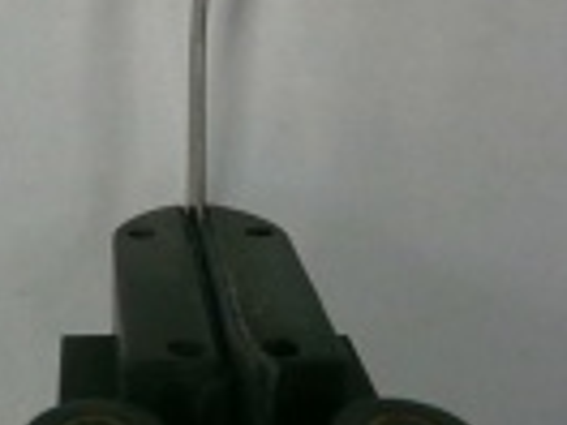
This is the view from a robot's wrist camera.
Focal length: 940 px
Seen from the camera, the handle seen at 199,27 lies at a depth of 12cm.
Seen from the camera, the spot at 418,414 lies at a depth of 8cm.
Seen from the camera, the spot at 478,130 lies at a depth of 12cm.
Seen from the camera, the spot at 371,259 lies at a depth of 12cm.
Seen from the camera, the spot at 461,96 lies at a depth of 12cm.
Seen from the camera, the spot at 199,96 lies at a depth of 12cm.
